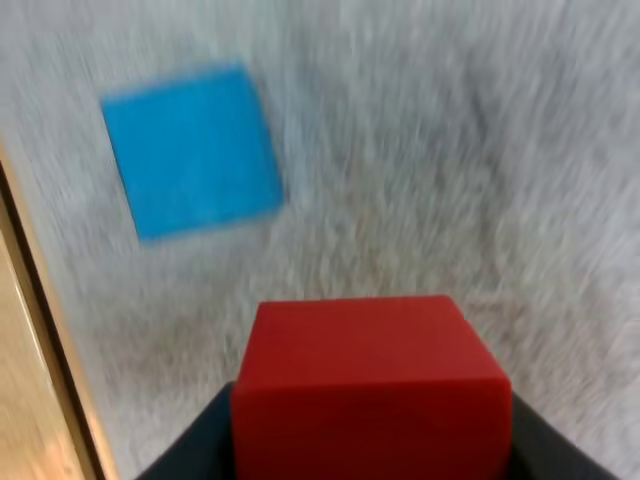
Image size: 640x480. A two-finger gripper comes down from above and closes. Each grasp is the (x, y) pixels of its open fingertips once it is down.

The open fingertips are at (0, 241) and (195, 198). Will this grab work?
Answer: No

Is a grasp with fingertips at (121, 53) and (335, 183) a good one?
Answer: Yes

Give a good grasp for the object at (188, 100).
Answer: [[111, 182], [305, 133]]

